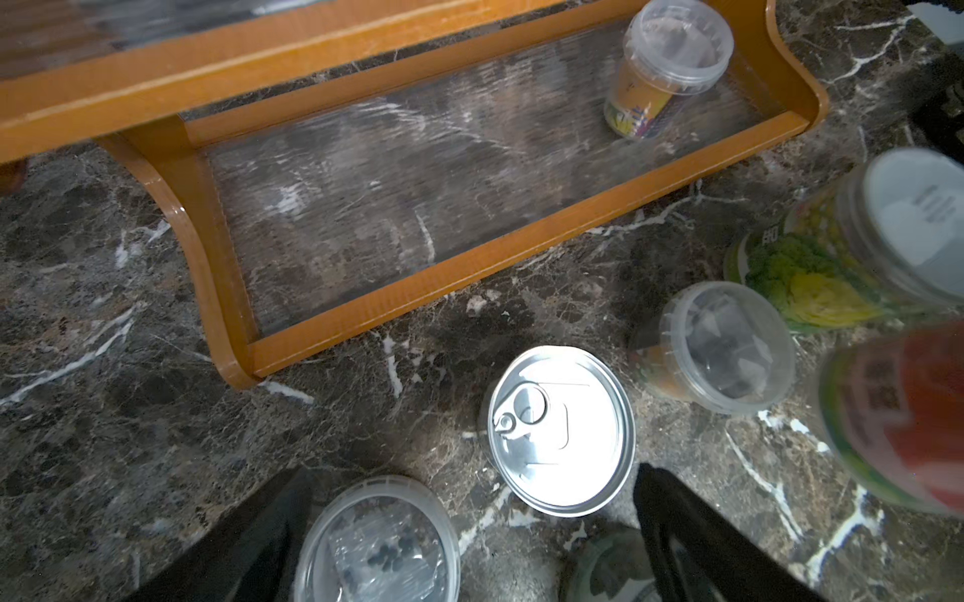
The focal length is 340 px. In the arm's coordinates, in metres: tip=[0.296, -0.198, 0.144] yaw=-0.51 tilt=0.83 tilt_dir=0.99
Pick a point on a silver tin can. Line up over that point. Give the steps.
Silver tin can: pixel (557, 412)
Where the gripper would land: (457, 451)
Gap right in the image ≈ 0.048 m
Gap up in the image ≈ 0.020 m
Image right, in the arm's axes = (cos(yaw), sin(yaw)) = (cos(-0.51), sin(-0.51)) = (0.873, -0.488)
Image up, in the arm's axes = (-sin(yaw), cos(yaw)) = (0.488, 0.873)
Move = gap right × image right + gap up × image up = 0.048 × (0.873, -0.488) + 0.020 × (0.488, 0.873) = (0.052, -0.006) m
Goal = tip + move = (0.296, -0.198) + (0.052, -0.006) = (0.348, -0.204) m
Length of the move = √(0.052² + (-0.006)²) = 0.052 m
Already lined up (within 0.02 m)? 0.052 ≥ 0.02, so no
